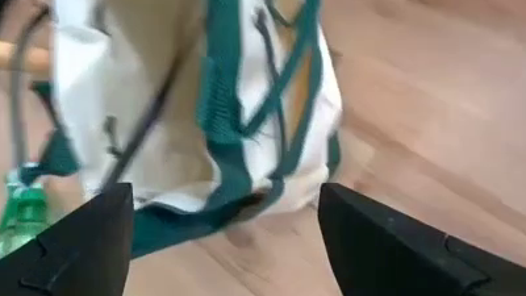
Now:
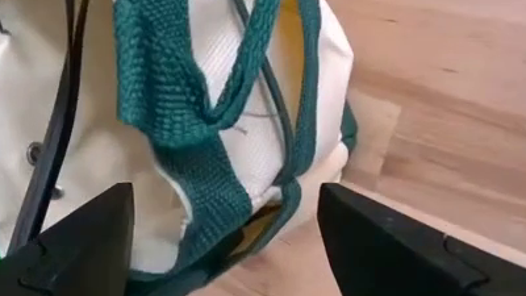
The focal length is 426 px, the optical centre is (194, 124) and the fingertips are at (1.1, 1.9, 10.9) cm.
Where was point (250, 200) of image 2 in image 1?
[252, 183]
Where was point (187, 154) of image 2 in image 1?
[224, 148]
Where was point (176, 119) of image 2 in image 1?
[222, 127]
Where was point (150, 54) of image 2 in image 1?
[214, 85]
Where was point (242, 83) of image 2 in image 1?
[264, 114]
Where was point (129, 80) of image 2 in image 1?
[203, 102]
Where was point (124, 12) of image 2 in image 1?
[207, 64]
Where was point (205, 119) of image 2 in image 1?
[239, 131]
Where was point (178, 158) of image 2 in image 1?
[219, 149]
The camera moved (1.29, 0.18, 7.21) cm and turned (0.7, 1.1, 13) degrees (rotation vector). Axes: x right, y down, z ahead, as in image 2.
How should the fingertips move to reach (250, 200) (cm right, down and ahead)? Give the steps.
In image 1: (252, 183)
Lens distortion: small
Without the rotation = (252, 183) rotated by (-0.7, -1.1, -13) degrees = (256, 174)
Disparity in y = 174 - 200 = -26 px
Pixels from centre = 174 - 124 = 50 px
Depth = (focal length * move down - pixels from centre * move ahead) / disparity = (426 * 0.18 - 50 * 7.21) / (-26) = (76.68 - 360.5) / (-26) = -283.82 / (-26) = 10.9 cm
Right of the camera = (x - centre x) * depth / focal length = (250 - 194) * 10.9 / 426 = 1.4 cm
Down from the camera = (y - centre y) * depth / focal length = (200 - 124) * 10.9 / 426 = 1.9 cm
Offset = (right, down, depth) - fingertips = (1.4, 1.9, 10.9) - (1.1, 1.9, 10.9) = (0.3, 0.0, 0.0) cm
If I closed now, would that point be between the fingertips? yes
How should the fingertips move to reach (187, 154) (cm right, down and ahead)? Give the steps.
In image 1: (224, 148)
Lens distortion: small
Without the rotation = (224, 148) rotated by (-0.7, -1.1, -13) degrees = (221, 147)
Disparity in x = 221 - 187 = 34 px
Pixels from centre = 221 - 194 = 27 px
Depth = (focal length * move right - pixels from centre * move ahead) / disparity = (426 * 1.29 - 27 * 7.21) / 34 = (549.54 - 194.67) / 34 = 354.87 / 34 = 10.4 cm
Right of the camera = (x - centre x) * depth / focal length = (187 - 194) * 10.4 / 426 = -0.2 cm
Down from the camera = (y - centre y) * depth / focal length = (154 - 124) * 10.4 / 426 = 0.7 cm
Offset = (right, down, depth) - fingertips = (-0.2, 0.7, 10.4) - (1.1, 1.9, 10.9) = (-1.3, -1.2, -0.5) cm
If I closed now, would that point be between the fingertips? maybe
